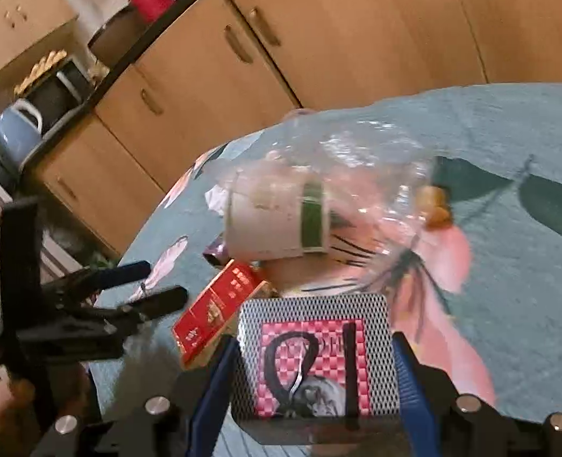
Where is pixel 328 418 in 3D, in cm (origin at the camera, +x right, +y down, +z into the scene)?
(1.4, 6.0, 9.3)

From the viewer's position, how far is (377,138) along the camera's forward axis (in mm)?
307

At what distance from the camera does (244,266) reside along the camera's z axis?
27.0 centimetres

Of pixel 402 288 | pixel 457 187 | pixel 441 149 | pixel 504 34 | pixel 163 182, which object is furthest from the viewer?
pixel 163 182

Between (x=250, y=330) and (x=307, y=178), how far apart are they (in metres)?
0.137

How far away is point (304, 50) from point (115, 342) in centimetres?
65.8

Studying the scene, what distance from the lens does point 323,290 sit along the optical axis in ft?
0.735

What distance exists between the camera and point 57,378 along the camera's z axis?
19.5 centimetres

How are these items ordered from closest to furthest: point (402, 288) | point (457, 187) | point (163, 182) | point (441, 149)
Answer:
point (402, 288)
point (457, 187)
point (441, 149)
point (163, 182)

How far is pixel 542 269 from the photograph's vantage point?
0.452ft

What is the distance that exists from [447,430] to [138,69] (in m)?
1.067

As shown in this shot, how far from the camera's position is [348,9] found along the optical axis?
0.519 m

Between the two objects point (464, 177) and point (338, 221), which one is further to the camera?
point (338, 221)

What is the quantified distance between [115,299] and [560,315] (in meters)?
0.482

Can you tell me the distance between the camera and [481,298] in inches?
5.93

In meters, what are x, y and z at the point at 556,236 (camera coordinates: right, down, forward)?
(0.159, 0.001, 0.143)

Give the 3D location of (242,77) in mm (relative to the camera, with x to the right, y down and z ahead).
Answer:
(-98, -365, 741)

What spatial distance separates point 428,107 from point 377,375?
10.96 inches

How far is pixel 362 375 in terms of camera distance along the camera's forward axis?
0.328 ft

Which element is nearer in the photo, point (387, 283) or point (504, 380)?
point (504, 380)

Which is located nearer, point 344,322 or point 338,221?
point 344,322

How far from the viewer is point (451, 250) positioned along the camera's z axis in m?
0.181

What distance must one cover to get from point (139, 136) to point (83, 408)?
110.8 centimetres
